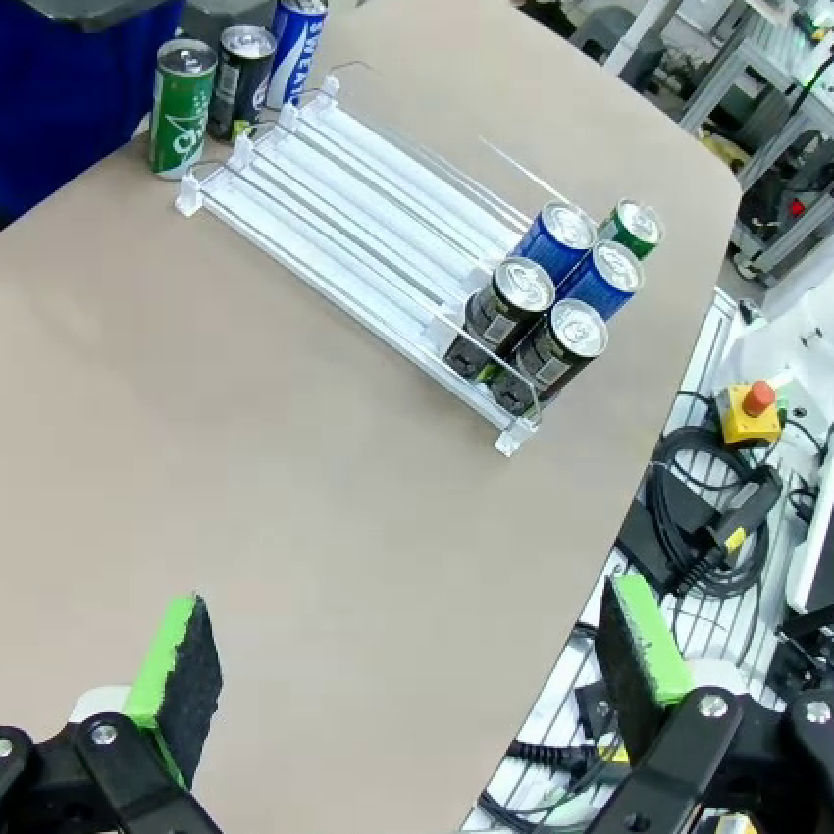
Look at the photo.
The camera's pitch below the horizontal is 57°.
